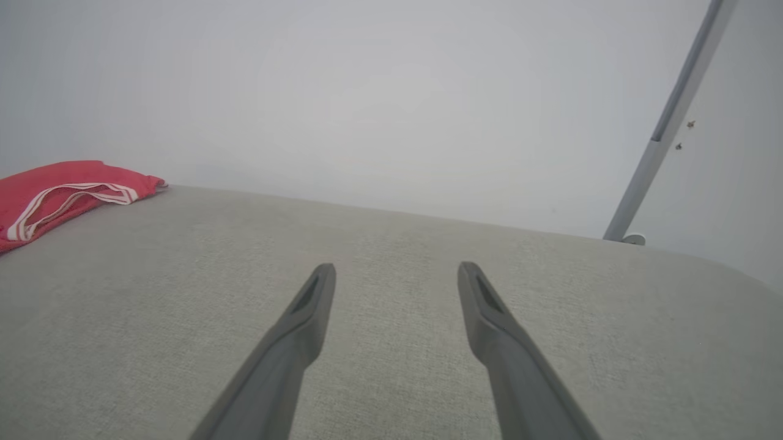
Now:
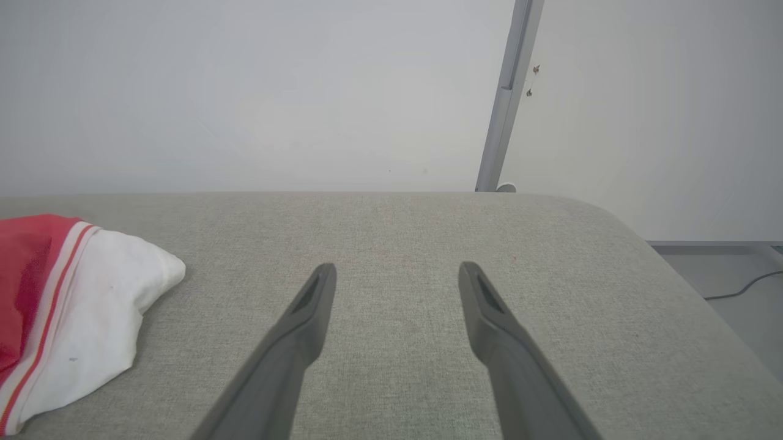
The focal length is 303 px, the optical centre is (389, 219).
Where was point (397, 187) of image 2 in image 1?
[518, 223]
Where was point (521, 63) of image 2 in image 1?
[675, 117]
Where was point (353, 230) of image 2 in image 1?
[504, 264]
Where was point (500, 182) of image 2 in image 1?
[628, 232]
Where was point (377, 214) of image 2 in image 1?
[524, 252]
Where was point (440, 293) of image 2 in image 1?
[599, 340]
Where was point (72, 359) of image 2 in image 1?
hidden
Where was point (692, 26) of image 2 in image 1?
out of view
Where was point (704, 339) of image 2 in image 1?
out of view
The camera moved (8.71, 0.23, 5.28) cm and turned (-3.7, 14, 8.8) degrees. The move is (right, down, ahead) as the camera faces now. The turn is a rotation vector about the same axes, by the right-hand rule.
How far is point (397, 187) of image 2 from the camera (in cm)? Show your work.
Same point in image 1: (518, 223)
Lens distortion: small
With the camera's turn undone = (518, 223) rotated by (3.7, -14, -8.8) degrees = (436, 191)
Parallax in x = 436 - 397 = 39 px
Pixels from centre = 436 - 389 = 47 px
Depth = (focal length × move right - pixels from centre × move ahead) / parallax = (303 × 8.71 - 47 × 5.28) / 39 = (2639.13 - 248.16) / 39 = 2390.97 / 39 = 61.3 cm
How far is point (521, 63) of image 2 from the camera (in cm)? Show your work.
Same point in image 1: (675, 117)
Lens distortion: too large to triangulate
Estimated depth ≈ 51.5 cm
